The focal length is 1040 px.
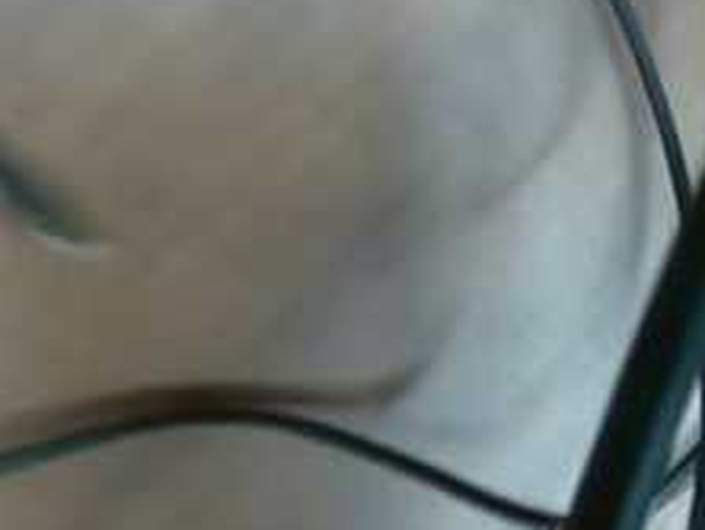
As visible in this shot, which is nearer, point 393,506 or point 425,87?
point 425,87

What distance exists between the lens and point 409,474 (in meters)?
0.270

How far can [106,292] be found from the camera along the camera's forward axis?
0.251 metres

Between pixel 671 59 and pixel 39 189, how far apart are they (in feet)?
0.495

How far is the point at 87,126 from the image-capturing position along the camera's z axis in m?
0.241

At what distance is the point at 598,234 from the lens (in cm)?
25.7

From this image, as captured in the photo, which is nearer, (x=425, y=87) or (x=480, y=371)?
(x=425, y=87)

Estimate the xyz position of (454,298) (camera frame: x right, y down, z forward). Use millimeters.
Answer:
(26, 8, 258)

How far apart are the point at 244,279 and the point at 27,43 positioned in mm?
70

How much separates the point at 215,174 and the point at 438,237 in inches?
2.15

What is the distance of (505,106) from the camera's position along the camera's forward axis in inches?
9.71

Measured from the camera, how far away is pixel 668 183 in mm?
255

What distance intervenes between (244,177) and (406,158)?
3.8 cm

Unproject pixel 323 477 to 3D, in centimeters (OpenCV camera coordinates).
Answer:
(-0.6, 5.4, 26.8)

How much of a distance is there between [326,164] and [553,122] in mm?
55

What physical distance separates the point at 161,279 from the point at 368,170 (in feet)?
0.178

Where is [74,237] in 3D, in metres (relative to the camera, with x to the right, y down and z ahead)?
(-0.062, -0.006, 0.247)

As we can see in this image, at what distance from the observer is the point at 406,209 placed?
0.824 ft

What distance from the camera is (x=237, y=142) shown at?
0.244m

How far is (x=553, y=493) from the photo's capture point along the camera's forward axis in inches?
10.84
